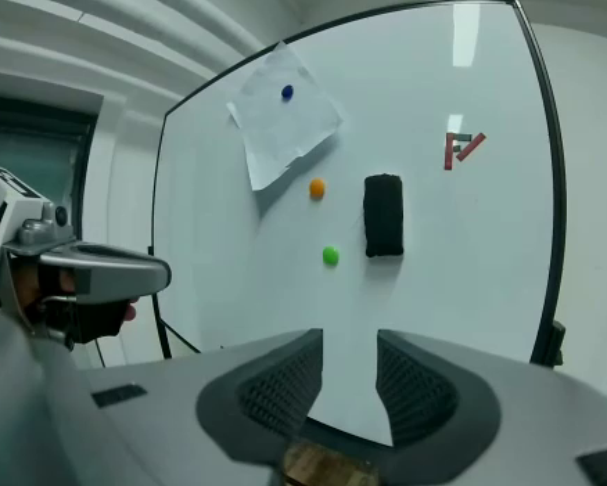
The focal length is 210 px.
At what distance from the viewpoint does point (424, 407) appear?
2.49 inches

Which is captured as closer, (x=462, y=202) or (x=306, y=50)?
(x=462, y=202)

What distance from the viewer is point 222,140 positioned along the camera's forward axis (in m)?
0.517

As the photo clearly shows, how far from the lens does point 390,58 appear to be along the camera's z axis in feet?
0.855

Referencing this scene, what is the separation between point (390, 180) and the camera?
0.839ft

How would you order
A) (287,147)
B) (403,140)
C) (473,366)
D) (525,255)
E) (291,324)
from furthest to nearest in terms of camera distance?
(291,324)
(287,147)
(403,140)
(525,255)
(473,366)

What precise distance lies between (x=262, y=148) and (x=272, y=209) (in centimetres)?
13.3

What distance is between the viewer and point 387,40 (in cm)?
25.8

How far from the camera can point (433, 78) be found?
0.226m

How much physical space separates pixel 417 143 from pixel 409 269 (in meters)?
0.189

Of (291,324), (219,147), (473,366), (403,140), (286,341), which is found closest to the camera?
(473,366)

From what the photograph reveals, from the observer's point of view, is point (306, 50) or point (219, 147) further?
point (219, 147)

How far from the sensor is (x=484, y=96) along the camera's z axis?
187mm

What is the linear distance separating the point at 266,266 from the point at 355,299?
198mm

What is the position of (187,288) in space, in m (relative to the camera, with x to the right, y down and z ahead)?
(-0.376, 0.149, 0.660)

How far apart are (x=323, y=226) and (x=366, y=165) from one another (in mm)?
125

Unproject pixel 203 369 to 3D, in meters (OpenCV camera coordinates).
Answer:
(-0.033, 0.040, 0.062)

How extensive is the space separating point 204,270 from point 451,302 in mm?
591

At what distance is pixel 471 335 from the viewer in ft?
0.750

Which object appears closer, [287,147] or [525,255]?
[525,255]

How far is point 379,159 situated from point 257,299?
1.237 feet

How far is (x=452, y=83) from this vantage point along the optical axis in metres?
0.211

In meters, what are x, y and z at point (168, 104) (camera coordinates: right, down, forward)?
(-0.760, -0.710, 0.931)
